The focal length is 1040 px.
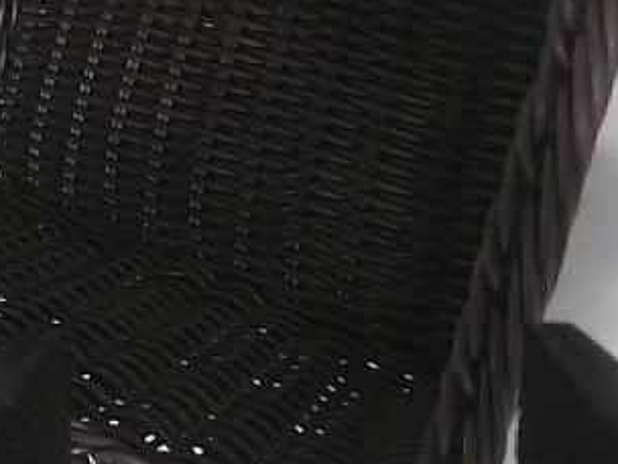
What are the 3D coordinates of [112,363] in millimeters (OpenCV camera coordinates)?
(-58, 38, 311)

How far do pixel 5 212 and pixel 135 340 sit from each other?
107 mm

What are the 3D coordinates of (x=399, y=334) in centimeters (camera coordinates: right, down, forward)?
(2.8, 3.2, 33.2)

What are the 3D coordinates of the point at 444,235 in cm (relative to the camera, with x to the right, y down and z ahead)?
(4.2, 0.1, 32.8)

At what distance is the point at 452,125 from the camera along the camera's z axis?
0.331m

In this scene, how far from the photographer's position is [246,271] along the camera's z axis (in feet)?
1.179

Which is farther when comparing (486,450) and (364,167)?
(364,167)

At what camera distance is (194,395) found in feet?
0.984

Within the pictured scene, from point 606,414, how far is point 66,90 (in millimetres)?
335

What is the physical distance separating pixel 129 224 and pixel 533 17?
0.163 m

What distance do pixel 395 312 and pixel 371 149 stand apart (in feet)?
0.175

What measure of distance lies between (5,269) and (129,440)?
0.371ft

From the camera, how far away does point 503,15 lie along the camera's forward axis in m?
0.326

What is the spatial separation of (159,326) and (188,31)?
112 millimetres

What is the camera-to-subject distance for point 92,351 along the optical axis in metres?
0.317

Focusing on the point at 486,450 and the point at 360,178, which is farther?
the point at 360,178

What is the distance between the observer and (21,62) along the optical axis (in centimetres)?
41.3

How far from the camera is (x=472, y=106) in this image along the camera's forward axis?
1.076 feet

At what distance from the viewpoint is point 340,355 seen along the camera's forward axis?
0.337 m

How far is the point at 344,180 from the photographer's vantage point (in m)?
0.346

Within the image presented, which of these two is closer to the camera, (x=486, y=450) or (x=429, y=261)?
(x=486, y=450)
